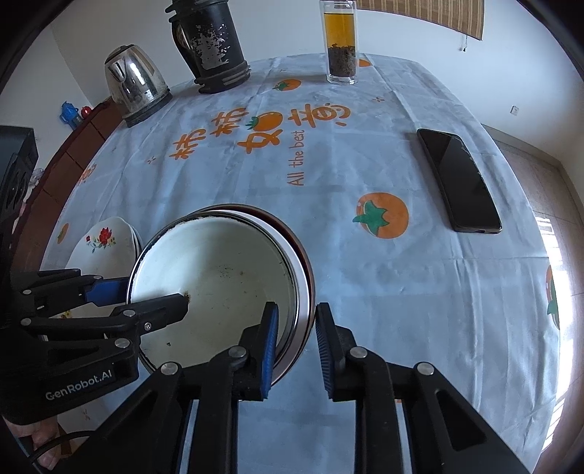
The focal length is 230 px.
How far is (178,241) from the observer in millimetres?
140

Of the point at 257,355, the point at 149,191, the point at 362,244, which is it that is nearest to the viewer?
the point at 257,355

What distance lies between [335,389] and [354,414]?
104 millimetres

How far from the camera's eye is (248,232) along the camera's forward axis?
13.4cm

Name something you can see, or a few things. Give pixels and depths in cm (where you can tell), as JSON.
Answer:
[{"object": "wooden cabinet", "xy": [69, 157]}, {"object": "black phone", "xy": [457, 179], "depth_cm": 20.1}, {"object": "black jug", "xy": [211, 43]}, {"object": "steel kettle", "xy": [134, 81]}, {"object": "dark-rimmed bowl", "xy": [305, 269], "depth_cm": 12.2}, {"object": "glass tea bottle", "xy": [339, 39]}]

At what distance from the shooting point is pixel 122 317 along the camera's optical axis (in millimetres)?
84

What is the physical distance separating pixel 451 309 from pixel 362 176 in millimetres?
160

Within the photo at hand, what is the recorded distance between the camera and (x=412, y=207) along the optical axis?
20.0 centimetres

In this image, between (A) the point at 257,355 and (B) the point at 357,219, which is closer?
(A) the point at 257,355

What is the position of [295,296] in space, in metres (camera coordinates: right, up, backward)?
(0.000, -0.023, -0.112)

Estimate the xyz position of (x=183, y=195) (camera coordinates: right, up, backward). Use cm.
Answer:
(-14.0, 7.0, -25.0)

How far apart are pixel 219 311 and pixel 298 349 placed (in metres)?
0.076

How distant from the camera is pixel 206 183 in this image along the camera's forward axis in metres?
0.252

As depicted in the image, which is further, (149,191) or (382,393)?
(149,191)

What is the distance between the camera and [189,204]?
0.241m

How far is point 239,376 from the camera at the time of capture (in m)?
0.068

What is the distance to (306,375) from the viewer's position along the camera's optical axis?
0.151m

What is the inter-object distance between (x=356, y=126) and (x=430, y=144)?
104mm
